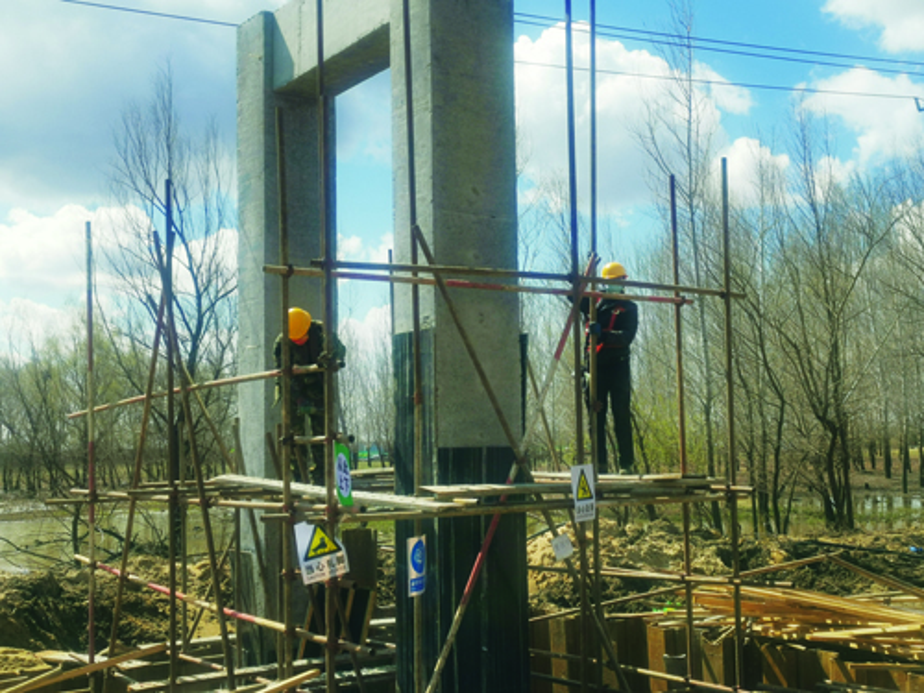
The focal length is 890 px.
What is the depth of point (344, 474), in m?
5.207
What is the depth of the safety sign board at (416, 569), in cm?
556.6
